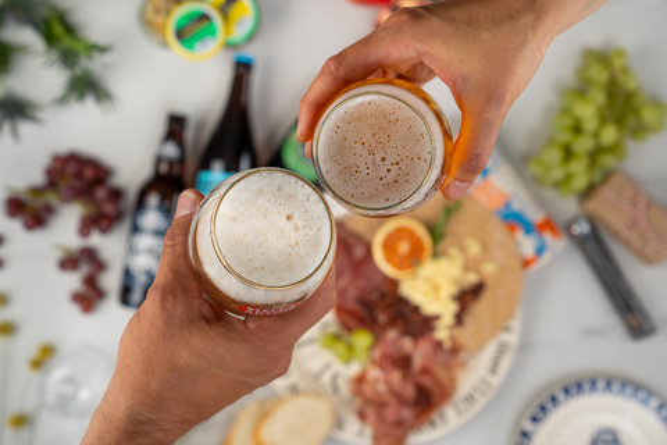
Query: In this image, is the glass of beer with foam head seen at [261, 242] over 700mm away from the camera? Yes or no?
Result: No
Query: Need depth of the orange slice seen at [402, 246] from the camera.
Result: Around 609mm
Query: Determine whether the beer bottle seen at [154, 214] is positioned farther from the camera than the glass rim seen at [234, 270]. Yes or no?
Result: Yes
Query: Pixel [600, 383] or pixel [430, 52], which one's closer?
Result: Pixel [430, 52]
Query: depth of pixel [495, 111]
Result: Around 410mm
